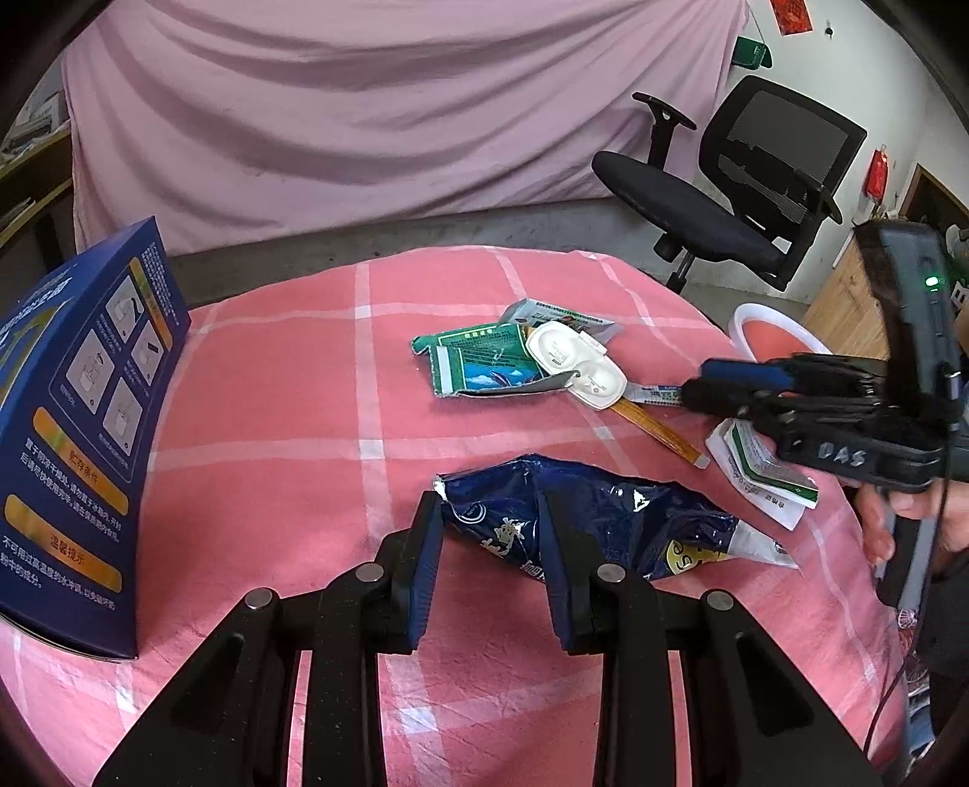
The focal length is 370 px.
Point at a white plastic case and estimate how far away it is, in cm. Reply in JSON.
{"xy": [576, 364], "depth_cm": 19.2}
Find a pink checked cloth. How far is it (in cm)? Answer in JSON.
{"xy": [273, 424], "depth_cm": 13.7}
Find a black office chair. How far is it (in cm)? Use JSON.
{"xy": [739, 188], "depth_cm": 74.9}
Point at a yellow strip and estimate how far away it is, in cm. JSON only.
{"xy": [661, 433], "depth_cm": 17.9}
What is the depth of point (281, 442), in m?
0.13
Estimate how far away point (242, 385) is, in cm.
14.8
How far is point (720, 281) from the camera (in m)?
1.56
